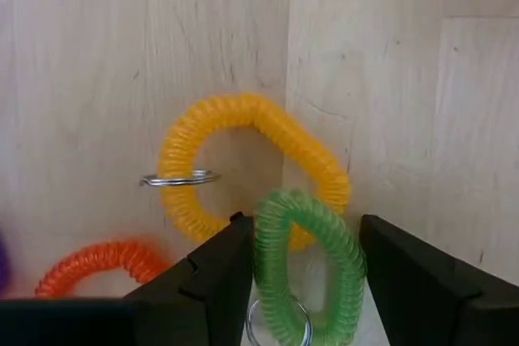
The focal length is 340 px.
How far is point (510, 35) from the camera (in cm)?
9.9
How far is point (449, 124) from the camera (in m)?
0.103
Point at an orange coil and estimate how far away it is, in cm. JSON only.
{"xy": [130, 255], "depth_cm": 10.3}
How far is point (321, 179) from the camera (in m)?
0.097
